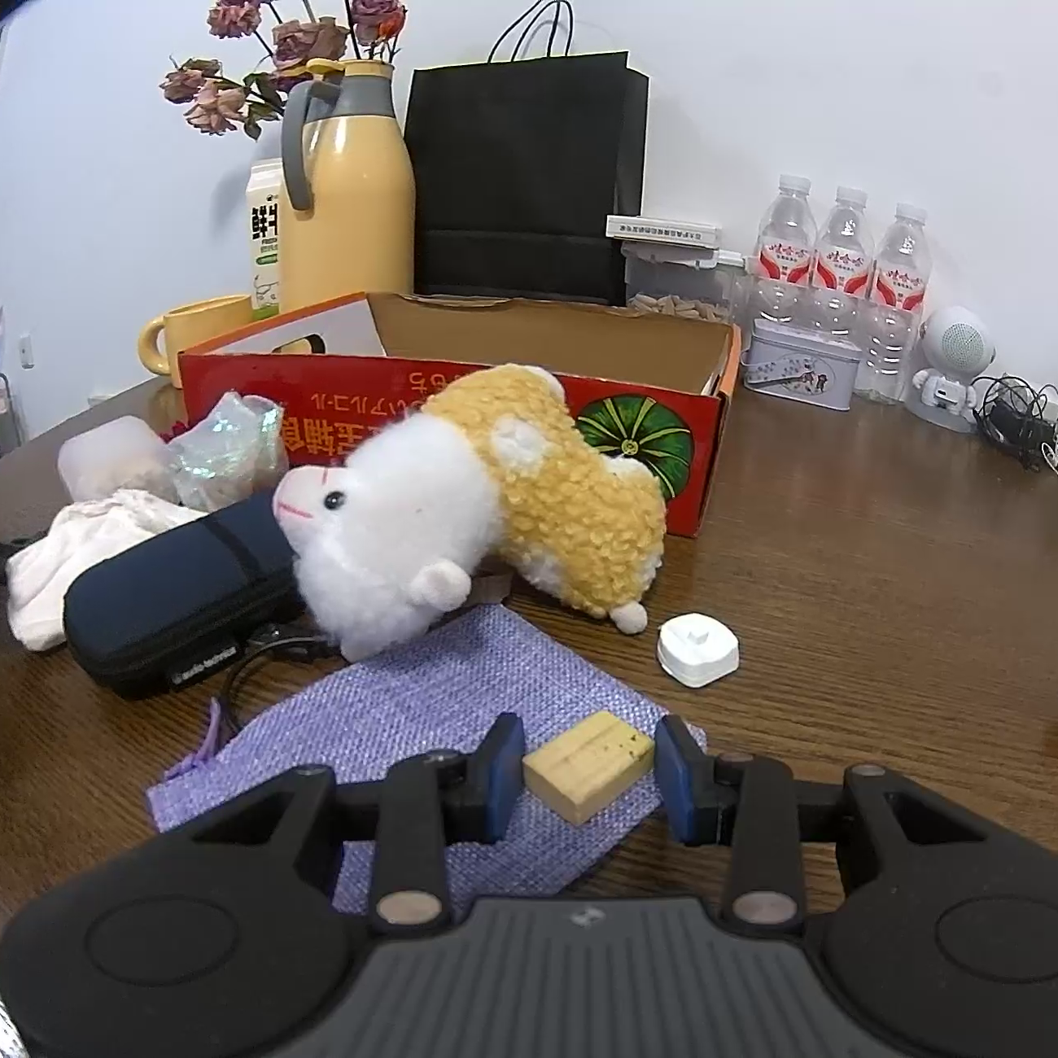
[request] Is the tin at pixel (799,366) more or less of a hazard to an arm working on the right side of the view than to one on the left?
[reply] more
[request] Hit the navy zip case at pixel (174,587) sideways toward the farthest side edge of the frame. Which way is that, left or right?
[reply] right
